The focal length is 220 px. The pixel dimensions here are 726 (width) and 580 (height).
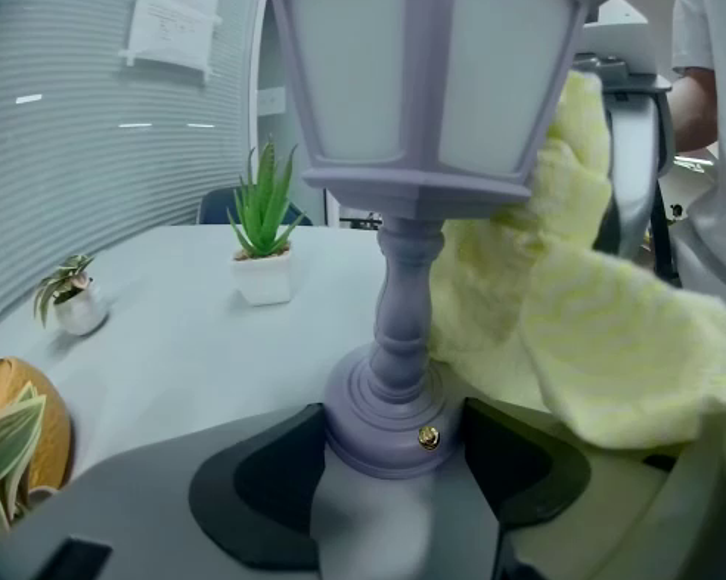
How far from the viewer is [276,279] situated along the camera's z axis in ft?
0.61

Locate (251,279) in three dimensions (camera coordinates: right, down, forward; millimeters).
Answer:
(-93, -9, 180)

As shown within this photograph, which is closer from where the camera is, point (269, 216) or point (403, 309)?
point (403, 309)

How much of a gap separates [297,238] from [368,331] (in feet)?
0.87

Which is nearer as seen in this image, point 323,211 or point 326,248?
point 326,248

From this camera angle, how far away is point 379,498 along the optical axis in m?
0.07

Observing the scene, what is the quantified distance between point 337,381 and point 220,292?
0.18 metres

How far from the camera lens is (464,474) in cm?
7.6

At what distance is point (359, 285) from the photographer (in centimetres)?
22.9

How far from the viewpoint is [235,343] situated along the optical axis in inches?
6.13

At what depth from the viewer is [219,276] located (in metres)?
0.25

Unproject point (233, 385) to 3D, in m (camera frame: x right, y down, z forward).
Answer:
(-0.080, 0.058, 0.123)

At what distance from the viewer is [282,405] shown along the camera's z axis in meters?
0.11

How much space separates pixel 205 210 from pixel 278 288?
68.3 centimetres

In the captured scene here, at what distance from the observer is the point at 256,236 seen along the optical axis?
0.17 metres

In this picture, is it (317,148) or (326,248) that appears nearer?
(317,148)

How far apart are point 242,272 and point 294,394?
0.11 metres
